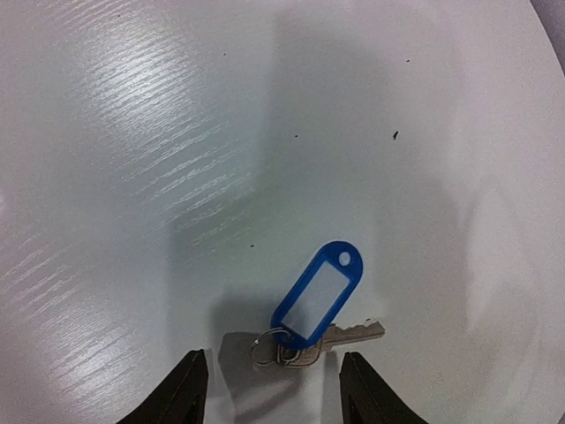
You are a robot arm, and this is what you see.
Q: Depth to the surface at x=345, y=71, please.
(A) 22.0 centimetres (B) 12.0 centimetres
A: B
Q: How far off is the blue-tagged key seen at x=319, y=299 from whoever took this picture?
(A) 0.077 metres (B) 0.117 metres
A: B
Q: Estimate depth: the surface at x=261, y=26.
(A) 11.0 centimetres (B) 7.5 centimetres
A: A
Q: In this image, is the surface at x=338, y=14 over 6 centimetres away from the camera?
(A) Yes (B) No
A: A
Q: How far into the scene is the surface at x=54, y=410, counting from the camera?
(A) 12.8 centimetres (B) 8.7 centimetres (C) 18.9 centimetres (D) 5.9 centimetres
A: B
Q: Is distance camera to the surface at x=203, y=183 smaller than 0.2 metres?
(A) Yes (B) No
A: A
